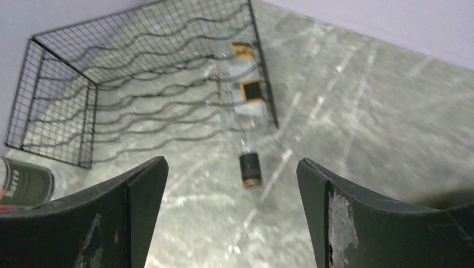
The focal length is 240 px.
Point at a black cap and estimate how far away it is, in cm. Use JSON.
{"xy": [251, 170], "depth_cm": 33.8}
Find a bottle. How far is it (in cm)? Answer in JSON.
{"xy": [33, 184], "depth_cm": 38.5}
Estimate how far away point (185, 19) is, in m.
0.562
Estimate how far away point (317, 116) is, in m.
0.418
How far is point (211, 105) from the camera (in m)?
0.463
